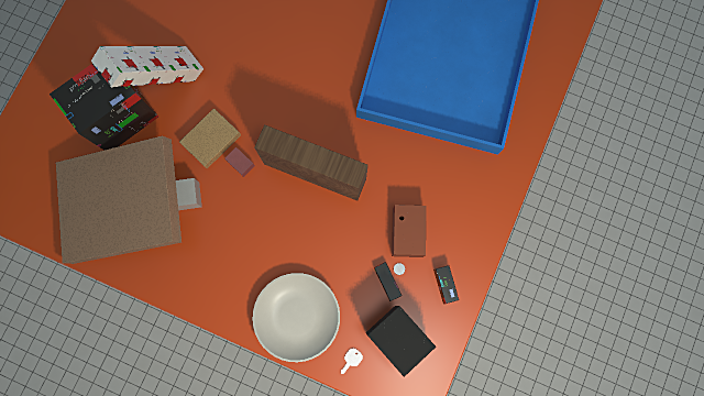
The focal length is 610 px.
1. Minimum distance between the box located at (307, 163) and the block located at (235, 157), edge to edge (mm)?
16
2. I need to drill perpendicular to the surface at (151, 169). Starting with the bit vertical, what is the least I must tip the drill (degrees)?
17
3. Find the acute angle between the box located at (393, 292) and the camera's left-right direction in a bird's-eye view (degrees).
65
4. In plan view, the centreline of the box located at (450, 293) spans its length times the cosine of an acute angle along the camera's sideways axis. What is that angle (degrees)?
75
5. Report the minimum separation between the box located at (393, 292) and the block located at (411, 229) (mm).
15
